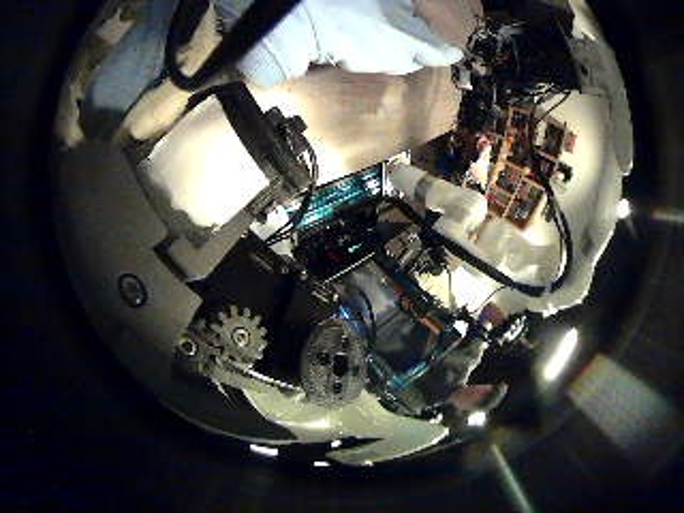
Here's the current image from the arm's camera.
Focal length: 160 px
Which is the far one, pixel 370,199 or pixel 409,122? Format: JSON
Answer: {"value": "pixel 370,199"}
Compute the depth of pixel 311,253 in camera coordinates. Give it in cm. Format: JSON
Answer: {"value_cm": 57.0}
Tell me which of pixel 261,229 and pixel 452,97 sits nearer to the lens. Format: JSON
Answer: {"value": "pixel 261,229"}
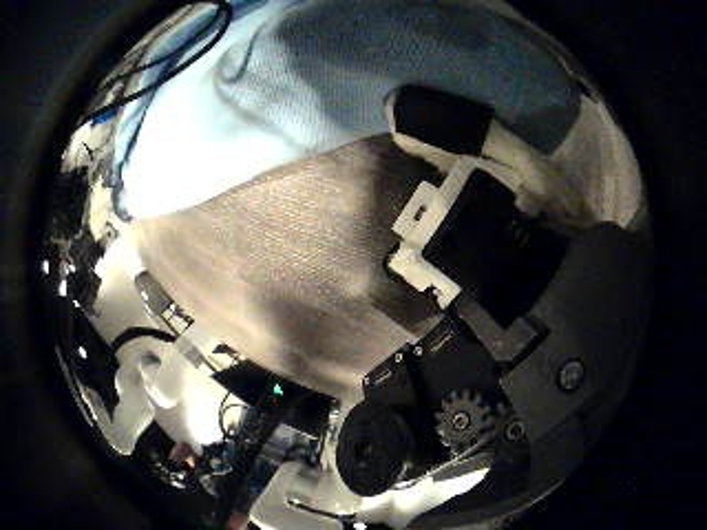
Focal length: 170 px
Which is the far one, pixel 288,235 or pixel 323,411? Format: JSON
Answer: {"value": "pixel 323,411"}
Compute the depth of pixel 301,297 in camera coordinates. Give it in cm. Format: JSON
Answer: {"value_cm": 10.6}
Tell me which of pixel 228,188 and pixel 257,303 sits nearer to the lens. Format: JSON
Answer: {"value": "pixel 228,188"}
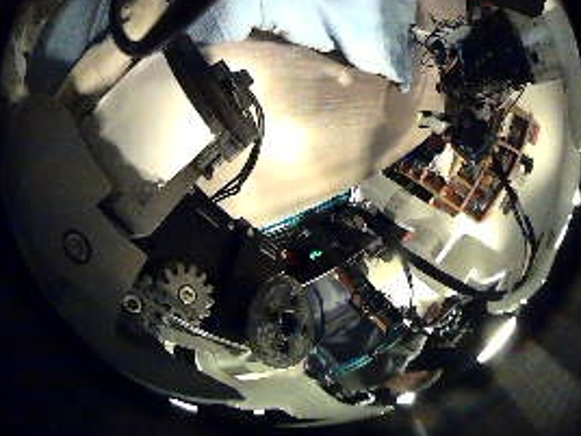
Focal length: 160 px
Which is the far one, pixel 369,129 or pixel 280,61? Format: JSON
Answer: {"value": "pixel 369,129"}
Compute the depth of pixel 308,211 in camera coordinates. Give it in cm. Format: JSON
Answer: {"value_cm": 49.7}
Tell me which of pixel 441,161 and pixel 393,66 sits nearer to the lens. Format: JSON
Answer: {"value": "pixel 393,66"}
